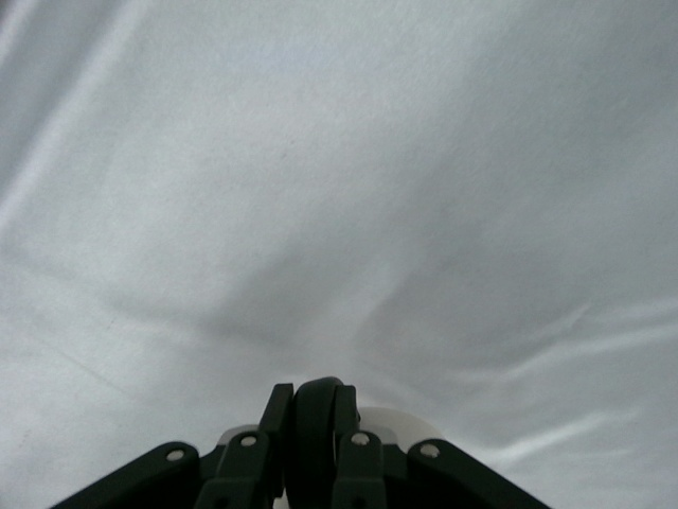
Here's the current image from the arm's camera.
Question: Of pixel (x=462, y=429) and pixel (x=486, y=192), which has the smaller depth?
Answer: Going with pixel (x=486, y=192).

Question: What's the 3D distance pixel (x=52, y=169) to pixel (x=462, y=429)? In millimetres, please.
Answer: I get 292 millimetres.

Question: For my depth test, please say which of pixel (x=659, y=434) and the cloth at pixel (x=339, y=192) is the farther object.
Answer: Pixel (x=659, y=434) sits farther back.

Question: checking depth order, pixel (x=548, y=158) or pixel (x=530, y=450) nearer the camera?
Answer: It looks like pixel (x=548, y=158) is nearer.

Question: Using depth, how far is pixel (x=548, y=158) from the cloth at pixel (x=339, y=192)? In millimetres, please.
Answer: I'd say 108 millimetres.

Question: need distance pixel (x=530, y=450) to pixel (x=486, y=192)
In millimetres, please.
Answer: That's roughly 183 millimetres.

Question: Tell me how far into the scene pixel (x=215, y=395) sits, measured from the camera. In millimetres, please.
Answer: I'd say 270 millimetres.

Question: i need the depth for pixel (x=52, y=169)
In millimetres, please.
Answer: Its depth is about 220 millimetres.

